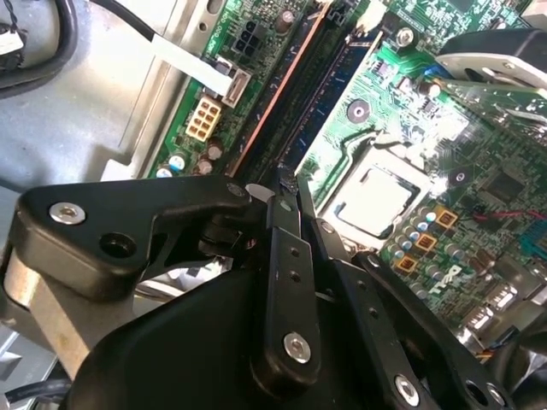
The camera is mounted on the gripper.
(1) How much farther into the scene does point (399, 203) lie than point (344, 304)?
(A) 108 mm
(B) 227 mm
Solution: (A)
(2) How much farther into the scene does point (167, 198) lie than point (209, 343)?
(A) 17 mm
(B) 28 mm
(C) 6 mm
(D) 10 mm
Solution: (B)
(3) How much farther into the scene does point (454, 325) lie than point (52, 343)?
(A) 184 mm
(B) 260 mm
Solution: (A)
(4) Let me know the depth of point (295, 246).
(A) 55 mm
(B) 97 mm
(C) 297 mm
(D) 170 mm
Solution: (B)
